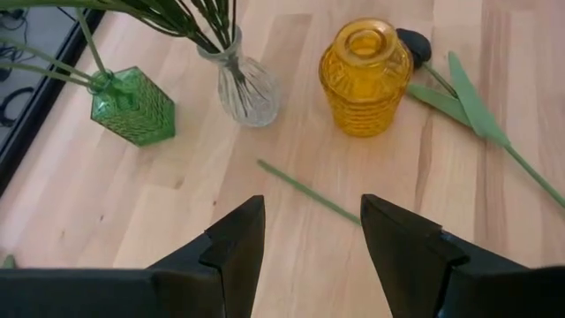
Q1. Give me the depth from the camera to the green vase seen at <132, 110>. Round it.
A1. 28 cm

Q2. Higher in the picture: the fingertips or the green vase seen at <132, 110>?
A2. the green vase seen at <132, 110>

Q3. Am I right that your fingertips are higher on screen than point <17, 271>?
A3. yes

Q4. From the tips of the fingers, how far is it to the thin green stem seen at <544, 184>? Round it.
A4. 24 cm

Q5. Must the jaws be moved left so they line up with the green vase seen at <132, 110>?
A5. yes

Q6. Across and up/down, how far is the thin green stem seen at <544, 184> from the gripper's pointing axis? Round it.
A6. right: 20 cm and down: 4 cm

